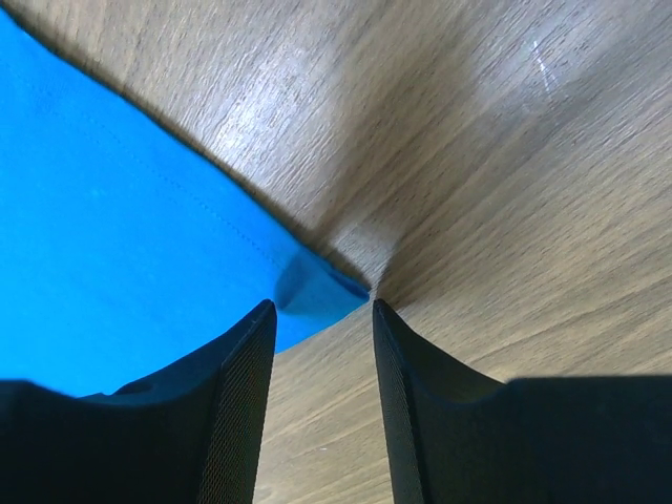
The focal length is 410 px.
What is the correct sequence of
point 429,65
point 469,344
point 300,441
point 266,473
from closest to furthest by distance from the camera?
1. point 429,65
2. point 469,344
3. point 300,441
4. point 266,473

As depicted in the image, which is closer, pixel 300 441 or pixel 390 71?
pixel 390 71

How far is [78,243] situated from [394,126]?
5.13 inches

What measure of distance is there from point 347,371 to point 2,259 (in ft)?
0.511

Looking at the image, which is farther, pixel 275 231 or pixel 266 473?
pixel 266 473

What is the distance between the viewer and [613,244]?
120mm

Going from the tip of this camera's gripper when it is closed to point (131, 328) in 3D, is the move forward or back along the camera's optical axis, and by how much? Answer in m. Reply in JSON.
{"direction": "forward", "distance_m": 0.036}

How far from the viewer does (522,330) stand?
14.5cm

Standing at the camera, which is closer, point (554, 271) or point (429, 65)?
point (429, 65)

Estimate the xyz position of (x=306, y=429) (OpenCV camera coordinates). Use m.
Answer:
(-0.017, 0.089, 0.208)

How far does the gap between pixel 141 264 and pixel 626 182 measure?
16.4cm

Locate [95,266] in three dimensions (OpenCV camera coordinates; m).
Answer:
(-0.099, 0.005, 0.166)

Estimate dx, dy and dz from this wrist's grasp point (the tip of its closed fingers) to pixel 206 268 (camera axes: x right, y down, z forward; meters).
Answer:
(-0.044, -0.014, 0.005)

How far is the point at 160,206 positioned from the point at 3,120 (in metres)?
0.056

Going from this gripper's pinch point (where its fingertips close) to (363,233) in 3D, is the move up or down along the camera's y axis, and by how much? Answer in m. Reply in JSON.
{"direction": "up", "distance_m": 0.026}

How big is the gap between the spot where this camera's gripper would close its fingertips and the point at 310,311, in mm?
10

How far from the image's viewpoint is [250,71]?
4.37 inches

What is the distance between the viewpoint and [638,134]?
0.102 m

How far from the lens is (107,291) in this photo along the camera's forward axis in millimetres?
174

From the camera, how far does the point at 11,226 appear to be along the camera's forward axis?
16.2 centimetres

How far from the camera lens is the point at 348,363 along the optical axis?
0.172 metres

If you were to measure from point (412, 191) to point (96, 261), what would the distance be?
0.129 meters

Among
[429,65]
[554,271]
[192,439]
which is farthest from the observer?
[554,271]

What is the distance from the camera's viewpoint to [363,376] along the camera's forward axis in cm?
17.5

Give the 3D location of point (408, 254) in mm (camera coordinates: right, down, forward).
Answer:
(23, 0, 135)

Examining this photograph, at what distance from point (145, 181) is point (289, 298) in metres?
0.064

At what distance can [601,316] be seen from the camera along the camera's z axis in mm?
135
